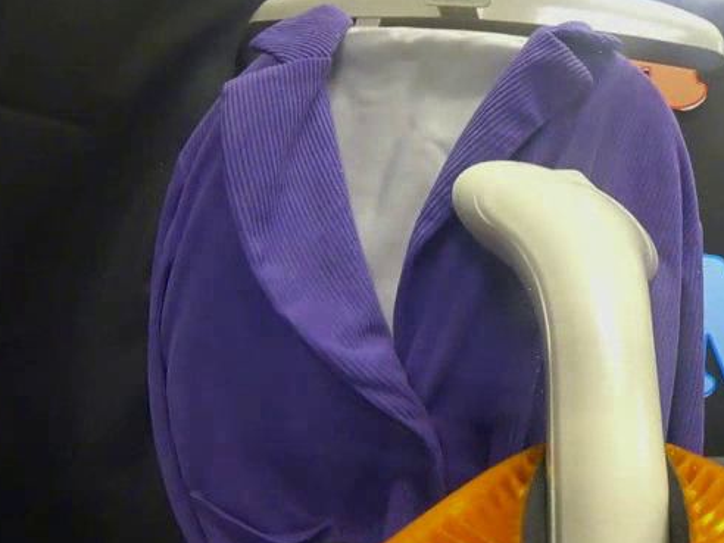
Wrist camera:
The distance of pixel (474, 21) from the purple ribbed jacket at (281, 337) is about 0.248 m.
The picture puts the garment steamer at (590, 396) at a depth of 0.103 m.
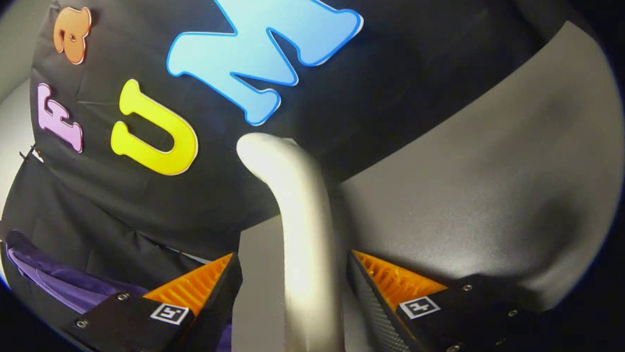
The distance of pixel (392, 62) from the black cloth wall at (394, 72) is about 0.024 m.
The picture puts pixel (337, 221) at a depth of 0.196 m.
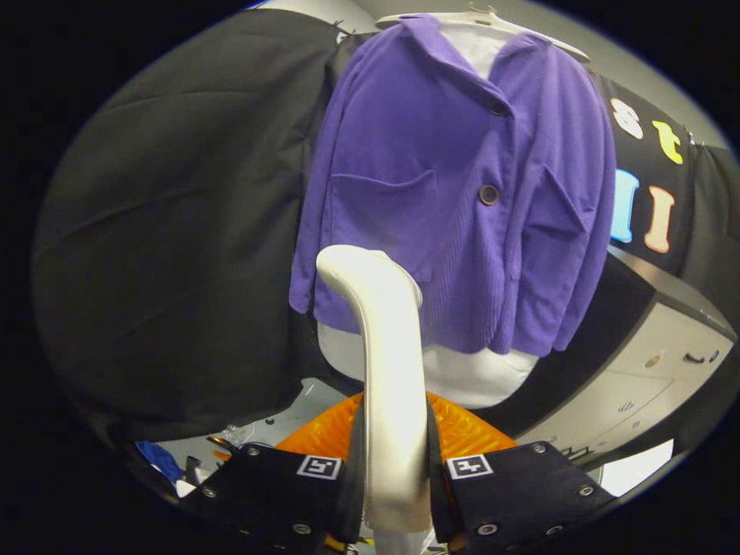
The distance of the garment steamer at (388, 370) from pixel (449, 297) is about 0.146 m.
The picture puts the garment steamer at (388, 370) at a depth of 0.110 m.
